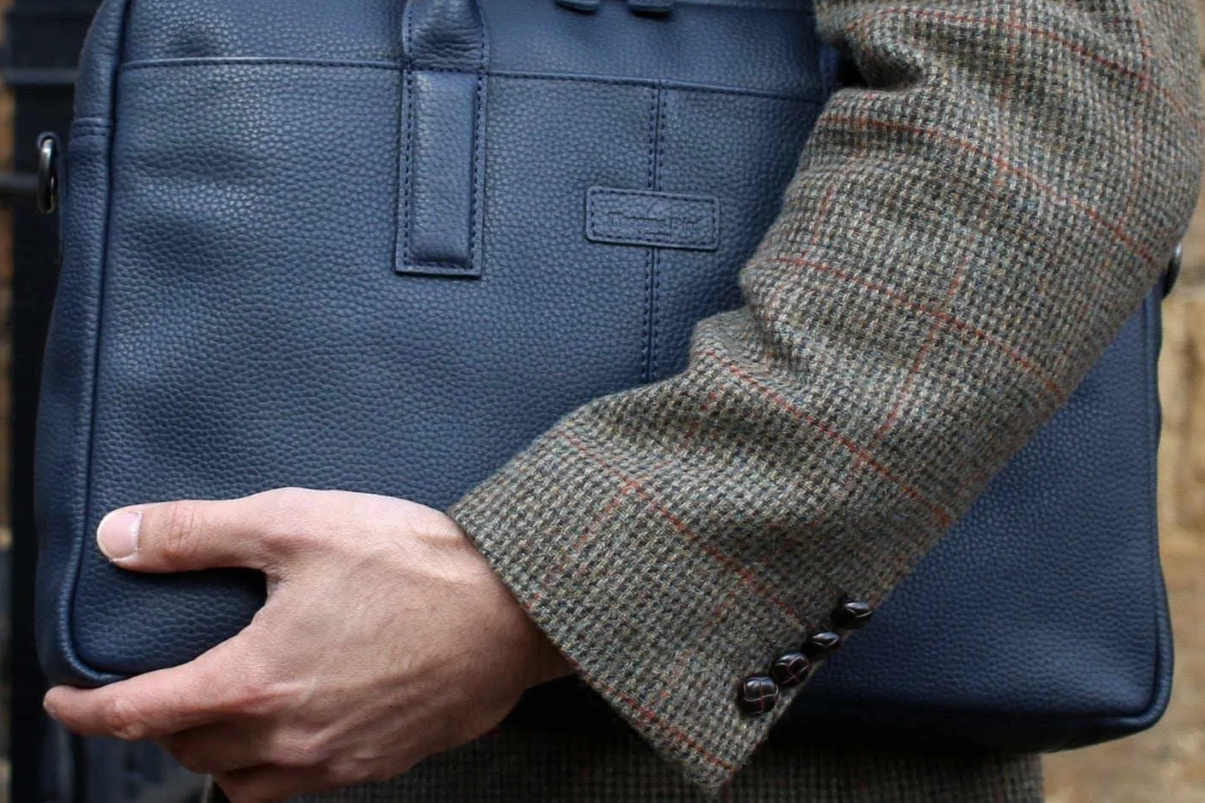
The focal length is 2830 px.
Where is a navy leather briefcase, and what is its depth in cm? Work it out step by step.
Pixel: (505, 269)
Edge pixels: (79, 90), (1152, 550)
Size in the image = sqrt((1152 - 79)^2 + (550 - 90)^2) = 1167 px
Real size: about 41.0 cm
Depth = focal length * real size / size in the image = 2830 * 41.0 / 1167 = 99.4 cm
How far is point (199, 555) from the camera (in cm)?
95.2
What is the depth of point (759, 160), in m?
1.024
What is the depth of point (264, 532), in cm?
94.8
